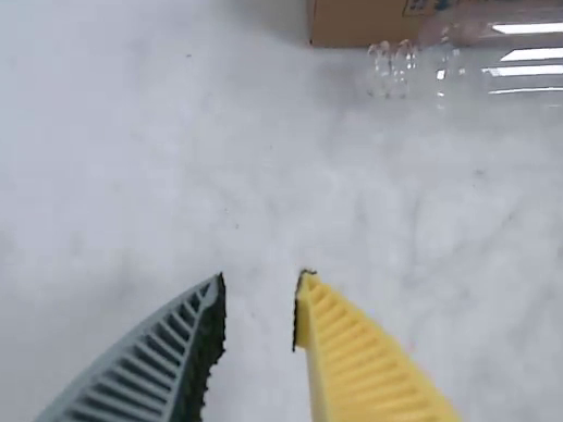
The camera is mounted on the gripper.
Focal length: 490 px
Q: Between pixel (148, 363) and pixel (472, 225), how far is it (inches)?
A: 5.1 inches.
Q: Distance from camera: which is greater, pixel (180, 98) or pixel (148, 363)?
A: Pixel (180, 98).
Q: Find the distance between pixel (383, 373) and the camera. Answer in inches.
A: 3.7 inches.
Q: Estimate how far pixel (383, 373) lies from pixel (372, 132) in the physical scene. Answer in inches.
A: 4.6 inches.
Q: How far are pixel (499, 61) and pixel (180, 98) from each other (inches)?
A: 5.2 inches.
